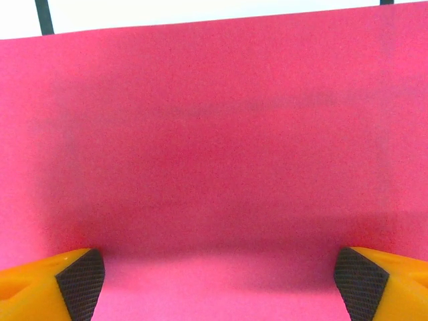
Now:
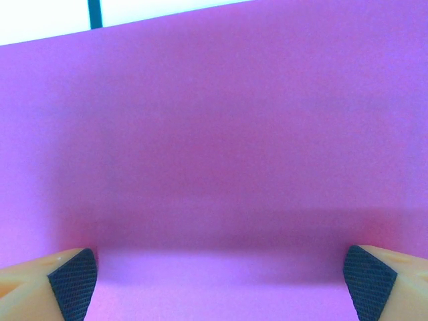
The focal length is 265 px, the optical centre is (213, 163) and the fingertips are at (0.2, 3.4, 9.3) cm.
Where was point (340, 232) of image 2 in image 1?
[329, 235]
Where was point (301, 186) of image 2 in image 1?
[287, 190]
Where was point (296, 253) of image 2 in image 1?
[286, 259]
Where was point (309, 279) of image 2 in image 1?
[302, 284]
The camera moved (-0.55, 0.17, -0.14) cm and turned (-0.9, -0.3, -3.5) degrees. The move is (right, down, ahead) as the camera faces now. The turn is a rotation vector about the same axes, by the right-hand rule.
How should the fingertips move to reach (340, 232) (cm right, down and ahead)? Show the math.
Same point in image 1: (329, 235)
Lens distortion: small
With the camera's turn undone = (329, 235) rotated by (0.9, 0.3, 3.5) degrees = (326, 238)
Shift in x = 326 - 340 = -14 px
Pixels from centre = 326 - 213 = 113 px
Depth = (focal length * move right - pixels from centre * move ahead) / shift = (265 * (-0.55) - 113 * (-0.14)) / (-14) = (-145.75 - (-15.82)) / (-14) = -129.93 / (-14) = 9.3 cm
Right of the camera = (x - centre x) * depth / focal length = (340 - 213) * 9.3 / 265 = 4.5 cm
Down from the camera = (y - centre y) * depth / focal length = (232 - 163) * 9.3 / 265 = 2.4 cm
From the fingertips = (right, down, depth) - fingertips = (4.5, 2.4, 9.3) - (0.2, 3.4, 9.3) = (4.3, -1.0, 0.0) cm
Would the fingertips close on that exact spot? maybe
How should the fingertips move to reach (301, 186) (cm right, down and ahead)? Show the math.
Same point in image 1: (287, 190)
Lens distortion: small
With the camera's turn undone = (287, 190) rotated by (0.9, 0.3, 3.5) degrees = (287, 190)
Shift in x = 287 - 301 = -14 px
Pixels from centre = 287 - 213 = 74 px
Depth = (focal length * move right - pixels from centre * move ahead) / shift = (265 * (-0.55) - 74 * (-0.14)) / (-14) = (-145.75 - (-10.36)) / (-14) = -135.39 / (-14) = 9.7 cm
Right of the camera = (x - centre x) * depth / focal length = (301 - 213) * 9.7 / 265 = 3.2 cm
Down from the camera = (y - centre y) * depth / focal length = (186 - 163) * 9.7 / 265 = 0.8 cm
From the fingertips = (right, down, depth) - fingertips = (3.2, 0.8, 9.7) - (0.2, 3.4, 9.3) = (3.0, -2.6, 0.4) cm
Would the fingertips close on that exact spot? no
